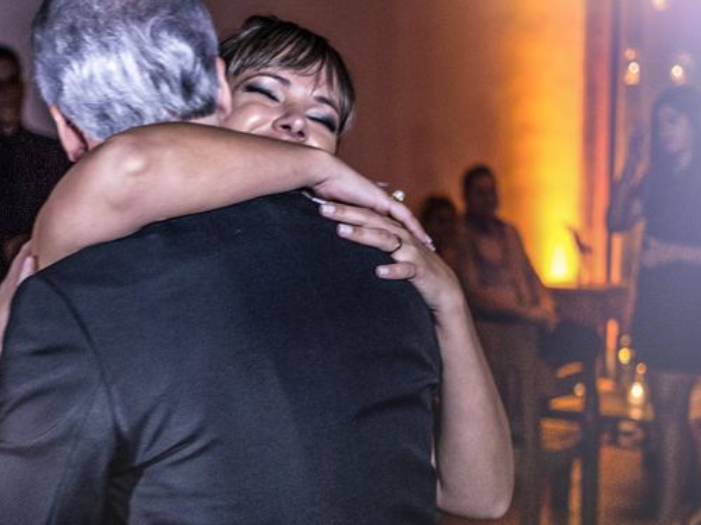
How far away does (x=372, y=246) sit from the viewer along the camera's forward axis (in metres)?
1.08

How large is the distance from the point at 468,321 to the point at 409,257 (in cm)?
12

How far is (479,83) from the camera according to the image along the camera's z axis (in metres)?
7.07

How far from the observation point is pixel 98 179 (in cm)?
98

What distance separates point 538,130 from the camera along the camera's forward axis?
302 inches

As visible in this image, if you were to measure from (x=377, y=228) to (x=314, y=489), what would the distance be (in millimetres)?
274

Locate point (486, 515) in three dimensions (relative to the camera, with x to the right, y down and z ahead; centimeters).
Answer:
(16, 29, 128)

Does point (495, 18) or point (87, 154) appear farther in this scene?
point (495, 18)

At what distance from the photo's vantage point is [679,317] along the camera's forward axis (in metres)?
4.04

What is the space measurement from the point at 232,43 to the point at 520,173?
20.1 feet

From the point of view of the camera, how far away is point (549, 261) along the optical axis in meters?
7.79

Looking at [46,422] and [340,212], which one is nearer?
[46,422]

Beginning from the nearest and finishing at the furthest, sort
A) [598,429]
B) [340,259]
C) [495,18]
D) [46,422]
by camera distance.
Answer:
1. [46,422]
2. [340,259]
3. [598,429]
4. [495,18]

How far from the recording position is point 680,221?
160 inches

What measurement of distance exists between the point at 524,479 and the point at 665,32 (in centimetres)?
578

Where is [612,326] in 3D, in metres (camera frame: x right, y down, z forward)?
(1.81, 0.44, 7.73)

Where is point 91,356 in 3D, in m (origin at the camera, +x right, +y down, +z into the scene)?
(-0.20, 0.07, 0.87)

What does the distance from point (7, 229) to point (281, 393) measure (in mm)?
2294

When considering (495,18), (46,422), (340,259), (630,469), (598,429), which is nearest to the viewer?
(46,422)

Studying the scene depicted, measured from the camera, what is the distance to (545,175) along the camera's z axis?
7.75 m

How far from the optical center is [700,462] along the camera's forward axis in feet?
14.9

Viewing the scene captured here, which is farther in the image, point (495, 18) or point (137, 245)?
point (495, 18)

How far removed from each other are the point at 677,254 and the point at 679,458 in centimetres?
76
